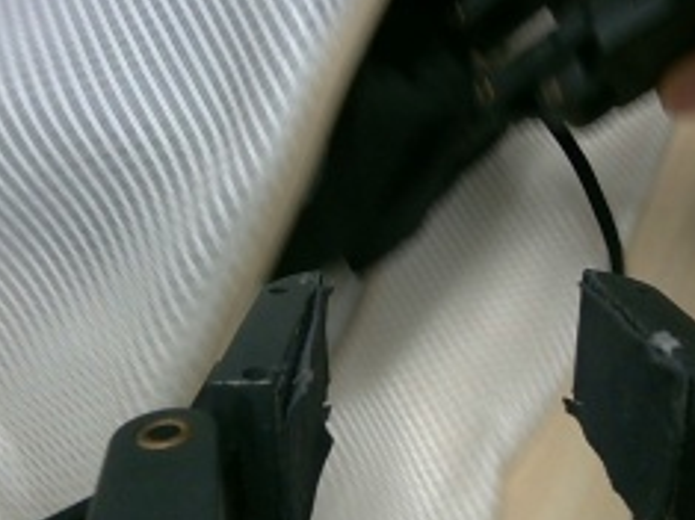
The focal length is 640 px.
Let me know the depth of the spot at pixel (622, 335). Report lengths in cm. Approximately 8.4 cm.
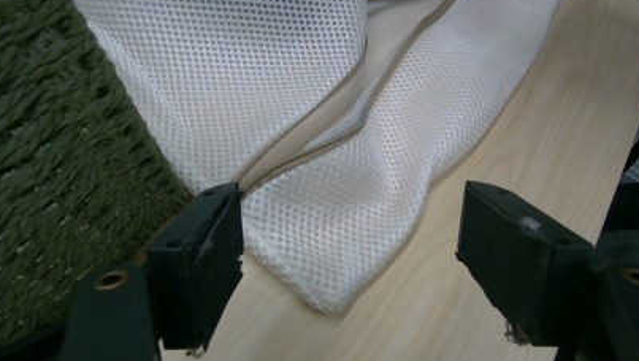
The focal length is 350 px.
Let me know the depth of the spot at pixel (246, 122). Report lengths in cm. Approximately 19.7 cm.
